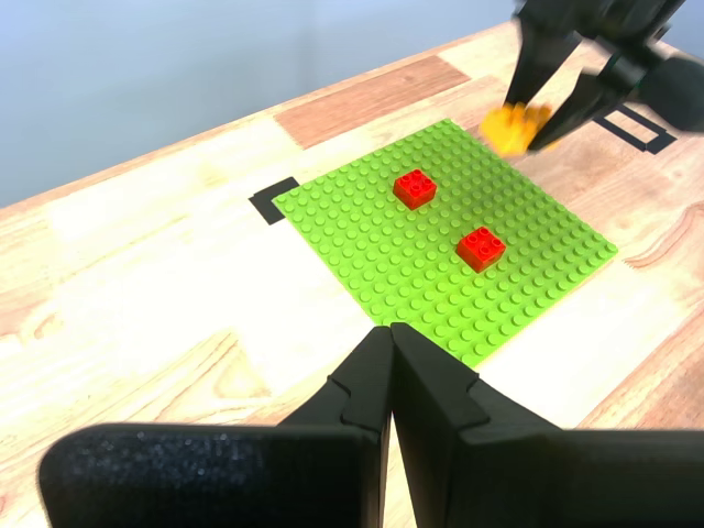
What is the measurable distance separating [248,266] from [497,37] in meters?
0.57

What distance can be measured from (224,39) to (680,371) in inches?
40.72

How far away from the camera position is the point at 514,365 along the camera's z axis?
357 mm

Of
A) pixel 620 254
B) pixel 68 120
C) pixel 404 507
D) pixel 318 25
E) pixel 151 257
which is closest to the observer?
pixel 404 507

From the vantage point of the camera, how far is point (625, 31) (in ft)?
0.86

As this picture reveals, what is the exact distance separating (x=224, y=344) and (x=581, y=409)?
0.29 meters

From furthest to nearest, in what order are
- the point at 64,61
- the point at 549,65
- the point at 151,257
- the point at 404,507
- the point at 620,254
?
the point at 64,61 > the point at 620,254 > the point at 151,257 > the point at 549,65 > the point at 404,507

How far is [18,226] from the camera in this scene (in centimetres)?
41.8

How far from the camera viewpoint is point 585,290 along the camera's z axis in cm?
40.6

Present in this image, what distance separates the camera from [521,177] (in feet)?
1.62

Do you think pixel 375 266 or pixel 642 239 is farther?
pixel 642 239

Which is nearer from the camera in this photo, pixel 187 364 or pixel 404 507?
pixel 404 507

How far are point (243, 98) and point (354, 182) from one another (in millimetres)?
780

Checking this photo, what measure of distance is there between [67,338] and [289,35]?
96.4 centimetres

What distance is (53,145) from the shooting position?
35.99 inches

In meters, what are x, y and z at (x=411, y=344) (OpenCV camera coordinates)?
(0.013, 0.017, 0.090)

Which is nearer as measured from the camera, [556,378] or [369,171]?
[556,378]

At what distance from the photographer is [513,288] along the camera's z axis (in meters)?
0.40

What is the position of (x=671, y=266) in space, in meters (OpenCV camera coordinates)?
(0.323, 0.004, 0.429)

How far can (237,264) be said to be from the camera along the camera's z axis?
402mm

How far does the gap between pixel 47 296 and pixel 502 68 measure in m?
0.64

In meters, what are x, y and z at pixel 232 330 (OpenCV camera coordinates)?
(-0.098, 0.057, 0.363)

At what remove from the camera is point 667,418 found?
337 mm
